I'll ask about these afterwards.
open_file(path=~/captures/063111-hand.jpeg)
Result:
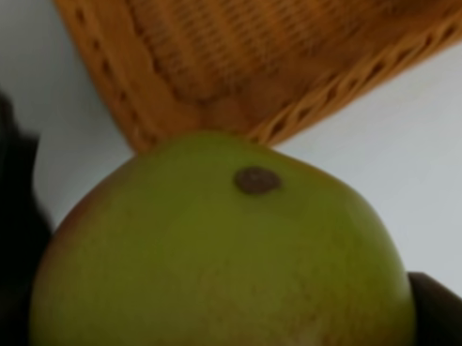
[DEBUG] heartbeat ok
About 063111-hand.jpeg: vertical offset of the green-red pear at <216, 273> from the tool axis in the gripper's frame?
up: 2.7 centimetres
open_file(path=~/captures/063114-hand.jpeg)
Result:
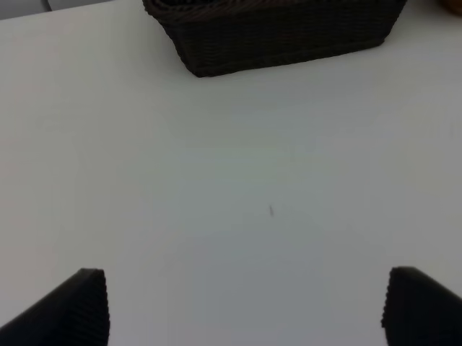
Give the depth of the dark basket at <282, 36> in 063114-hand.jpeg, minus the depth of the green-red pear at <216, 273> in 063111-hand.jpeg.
38.8 centimetres
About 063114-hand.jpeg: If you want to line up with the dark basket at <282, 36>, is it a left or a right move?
right
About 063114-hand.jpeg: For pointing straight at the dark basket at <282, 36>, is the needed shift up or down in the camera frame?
up
